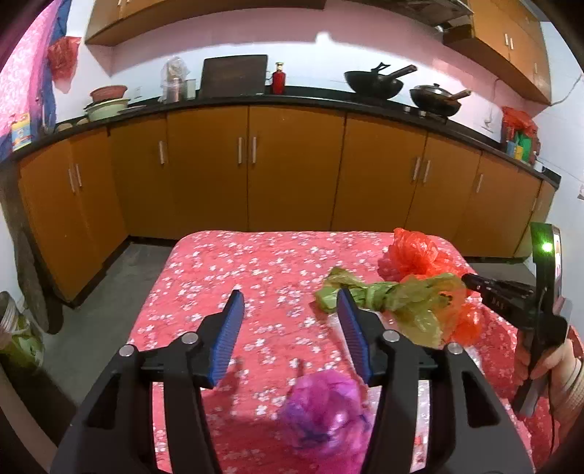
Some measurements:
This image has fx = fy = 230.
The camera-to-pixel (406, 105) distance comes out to 116.2 cm.
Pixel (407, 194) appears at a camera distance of 93.2 cm.
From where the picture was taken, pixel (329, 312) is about 25.7 cm away.
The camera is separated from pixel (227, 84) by 109.0 cm.
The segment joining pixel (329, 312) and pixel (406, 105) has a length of 150.3 cm.
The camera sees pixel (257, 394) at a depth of 16.7 cm.
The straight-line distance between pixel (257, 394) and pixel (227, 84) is 145.7 cm.
